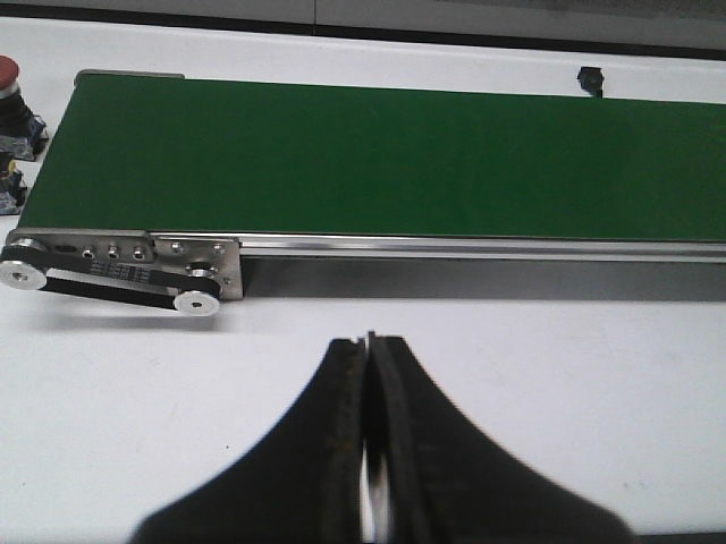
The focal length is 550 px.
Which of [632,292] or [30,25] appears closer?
[632,292]

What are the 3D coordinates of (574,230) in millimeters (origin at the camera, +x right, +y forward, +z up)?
(138, 367, 11)

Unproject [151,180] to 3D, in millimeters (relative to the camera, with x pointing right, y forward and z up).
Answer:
(-136, 359, 43)

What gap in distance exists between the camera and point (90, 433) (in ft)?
1.070

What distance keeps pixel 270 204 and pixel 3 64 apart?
23.3 centimetres

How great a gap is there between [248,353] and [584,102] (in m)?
0.328

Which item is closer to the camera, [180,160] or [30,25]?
[180,160]

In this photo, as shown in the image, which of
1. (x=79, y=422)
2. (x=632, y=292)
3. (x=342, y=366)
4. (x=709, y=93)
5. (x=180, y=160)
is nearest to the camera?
(x=342, y=366)

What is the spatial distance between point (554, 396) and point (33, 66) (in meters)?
0.533

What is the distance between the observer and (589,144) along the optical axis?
1.389 ft

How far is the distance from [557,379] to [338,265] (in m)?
0.173

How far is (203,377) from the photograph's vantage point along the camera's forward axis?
0.353 meters

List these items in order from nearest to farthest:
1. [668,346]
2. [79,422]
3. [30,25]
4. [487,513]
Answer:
[487,513] → [79,422] → [668,346] → [30,25]

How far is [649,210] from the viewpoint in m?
0.386

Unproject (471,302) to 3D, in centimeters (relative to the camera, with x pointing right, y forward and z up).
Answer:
(7.9, 41.1, -4.1)

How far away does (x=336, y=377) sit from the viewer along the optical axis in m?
0.101

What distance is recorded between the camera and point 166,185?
35.7 cm

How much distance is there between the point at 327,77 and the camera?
559 mm

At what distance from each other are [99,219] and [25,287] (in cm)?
5.6

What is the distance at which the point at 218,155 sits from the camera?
0.379m

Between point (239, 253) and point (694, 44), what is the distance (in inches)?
23.29

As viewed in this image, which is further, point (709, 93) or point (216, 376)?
point (709, 93)

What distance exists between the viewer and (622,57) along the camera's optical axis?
0.631 meters
